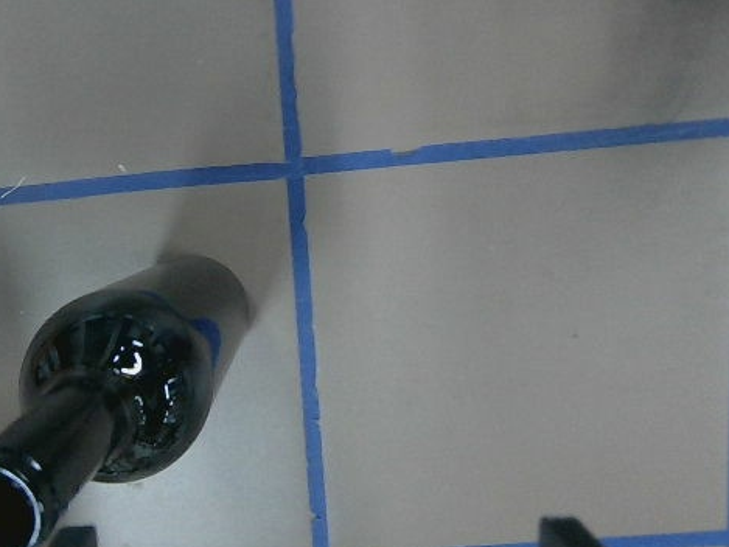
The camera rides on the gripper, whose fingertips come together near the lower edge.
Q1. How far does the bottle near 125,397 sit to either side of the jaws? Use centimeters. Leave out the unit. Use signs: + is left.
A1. 5.4

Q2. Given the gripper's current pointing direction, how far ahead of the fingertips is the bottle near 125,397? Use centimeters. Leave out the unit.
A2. 6.4

